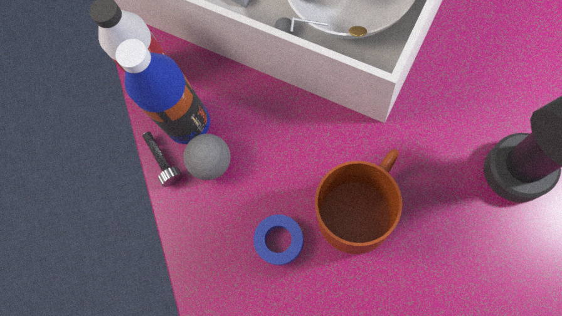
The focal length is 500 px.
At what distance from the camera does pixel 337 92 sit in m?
0.611

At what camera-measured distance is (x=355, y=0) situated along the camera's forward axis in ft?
2.214

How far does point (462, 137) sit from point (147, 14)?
0.440 metres

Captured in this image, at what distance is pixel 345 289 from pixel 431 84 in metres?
0.279

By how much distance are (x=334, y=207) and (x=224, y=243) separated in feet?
0.463

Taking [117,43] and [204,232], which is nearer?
[117,43]

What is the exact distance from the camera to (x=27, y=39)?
160.5 cm

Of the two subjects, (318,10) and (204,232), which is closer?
(204,232)

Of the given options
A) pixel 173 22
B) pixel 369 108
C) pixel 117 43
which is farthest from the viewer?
pixel 173 22

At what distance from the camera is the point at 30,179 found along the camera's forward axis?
1468mm

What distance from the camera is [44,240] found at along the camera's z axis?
1.411 m

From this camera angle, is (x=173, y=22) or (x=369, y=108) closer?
(x=369, y=108)

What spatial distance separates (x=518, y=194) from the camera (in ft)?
1.826

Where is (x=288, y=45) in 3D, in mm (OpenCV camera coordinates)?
(8, -125, 553)

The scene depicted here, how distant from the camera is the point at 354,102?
614 mm

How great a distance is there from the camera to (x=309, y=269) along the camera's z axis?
0.589 m

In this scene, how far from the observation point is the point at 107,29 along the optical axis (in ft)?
1.773

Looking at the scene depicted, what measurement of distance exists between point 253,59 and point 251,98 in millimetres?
52

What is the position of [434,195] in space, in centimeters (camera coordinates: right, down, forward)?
(18.4, 4.5, 59.8)

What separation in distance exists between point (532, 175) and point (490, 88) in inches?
5.73

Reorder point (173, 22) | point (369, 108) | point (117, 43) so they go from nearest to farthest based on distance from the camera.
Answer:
point (117, 43), point (369, 108), point (173, 22)

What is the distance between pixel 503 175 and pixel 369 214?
156mm

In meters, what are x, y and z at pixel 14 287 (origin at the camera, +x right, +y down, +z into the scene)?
(-0.739, 0.360, 1.382)
